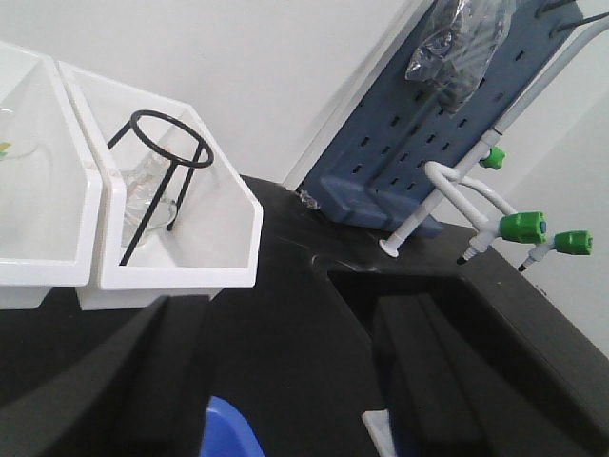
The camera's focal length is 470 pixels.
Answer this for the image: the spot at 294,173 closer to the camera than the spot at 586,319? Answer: yes
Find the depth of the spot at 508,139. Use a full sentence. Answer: The spot at 508,139 lies at roughly 47.2 inches from the camera.
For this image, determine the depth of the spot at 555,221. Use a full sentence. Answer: The distance between the camera and the spot at 555,221 comes out to 51.7 inches.
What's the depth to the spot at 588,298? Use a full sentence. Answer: The distance between the camera and the spot at 588,298 comes out to 48.4 inches.
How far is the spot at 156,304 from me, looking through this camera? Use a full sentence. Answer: The distance from the camera to the spot at 156,304 is 4.1 inches.
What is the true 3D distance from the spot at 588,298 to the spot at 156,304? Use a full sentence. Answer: The spot at 588,298 and the spot at 156,304 sit about 54.9 inches from each other.
